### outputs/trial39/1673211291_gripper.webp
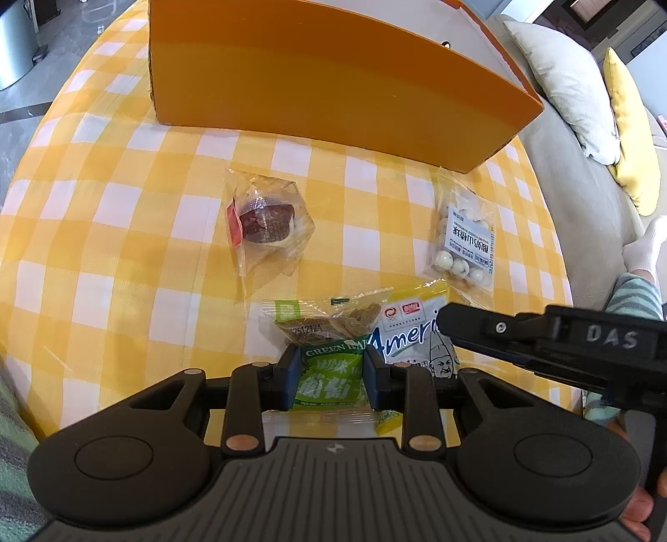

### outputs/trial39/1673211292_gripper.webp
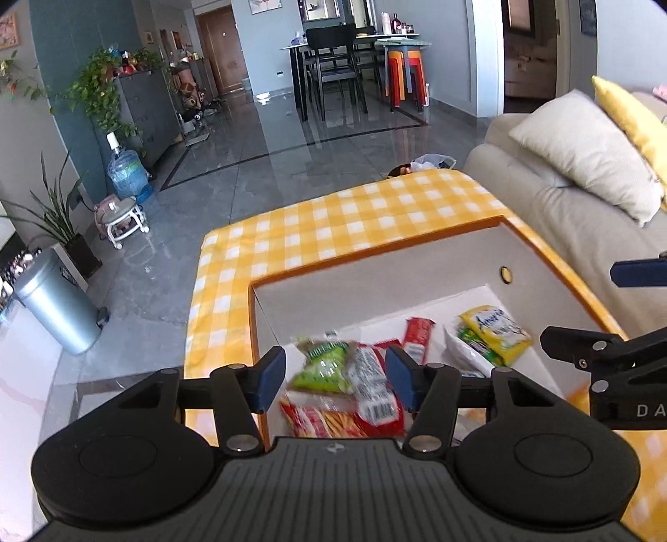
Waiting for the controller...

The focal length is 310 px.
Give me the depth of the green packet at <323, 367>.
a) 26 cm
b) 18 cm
a
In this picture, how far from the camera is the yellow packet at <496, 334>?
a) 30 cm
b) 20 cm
a
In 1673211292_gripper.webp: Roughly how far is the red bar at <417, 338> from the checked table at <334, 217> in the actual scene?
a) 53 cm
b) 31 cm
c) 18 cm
b
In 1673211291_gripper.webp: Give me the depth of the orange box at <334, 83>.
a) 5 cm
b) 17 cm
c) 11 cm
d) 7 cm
b
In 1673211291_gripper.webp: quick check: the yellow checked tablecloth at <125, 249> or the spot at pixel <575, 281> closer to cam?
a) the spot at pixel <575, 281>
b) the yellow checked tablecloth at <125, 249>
b
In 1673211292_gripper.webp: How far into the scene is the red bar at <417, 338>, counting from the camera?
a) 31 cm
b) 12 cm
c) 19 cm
a
